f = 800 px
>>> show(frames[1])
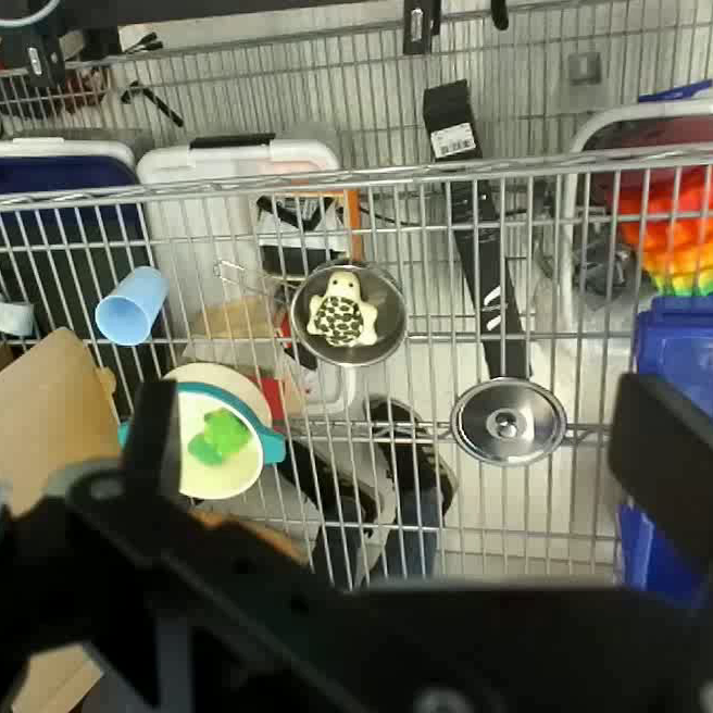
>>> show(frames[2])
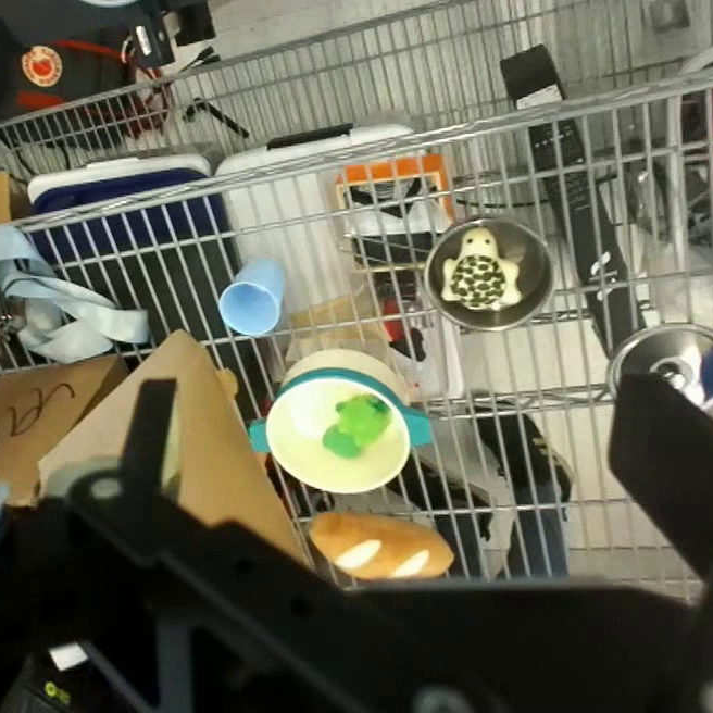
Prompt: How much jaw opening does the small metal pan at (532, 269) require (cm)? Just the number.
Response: 9.3

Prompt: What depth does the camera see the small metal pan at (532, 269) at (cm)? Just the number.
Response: 61.3

